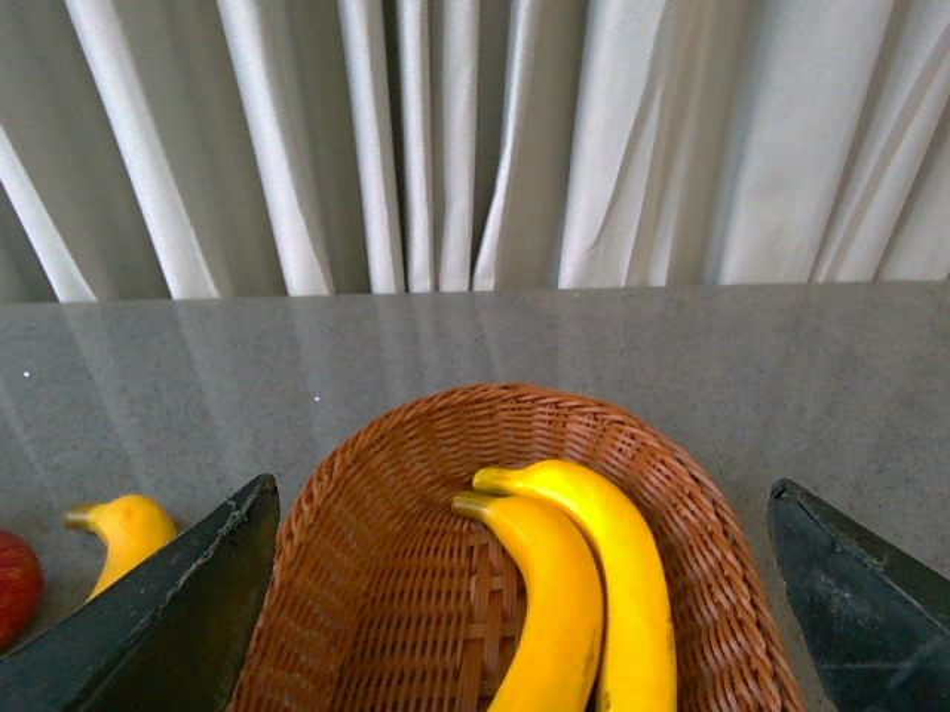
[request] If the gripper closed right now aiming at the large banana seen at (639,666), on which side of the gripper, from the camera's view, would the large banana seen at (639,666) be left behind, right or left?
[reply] right
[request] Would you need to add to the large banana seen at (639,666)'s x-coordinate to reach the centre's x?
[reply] no
